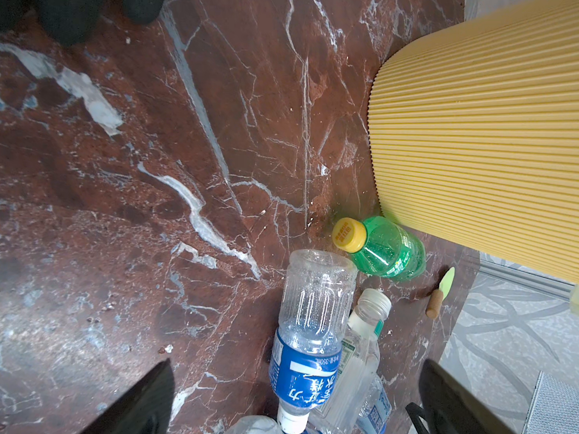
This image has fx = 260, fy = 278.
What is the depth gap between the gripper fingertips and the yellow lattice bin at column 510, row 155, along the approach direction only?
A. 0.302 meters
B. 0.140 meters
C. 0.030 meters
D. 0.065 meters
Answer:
B
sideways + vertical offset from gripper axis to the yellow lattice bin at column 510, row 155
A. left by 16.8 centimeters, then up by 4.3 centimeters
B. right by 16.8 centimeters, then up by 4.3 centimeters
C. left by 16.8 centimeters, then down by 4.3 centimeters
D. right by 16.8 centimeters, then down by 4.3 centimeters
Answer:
B
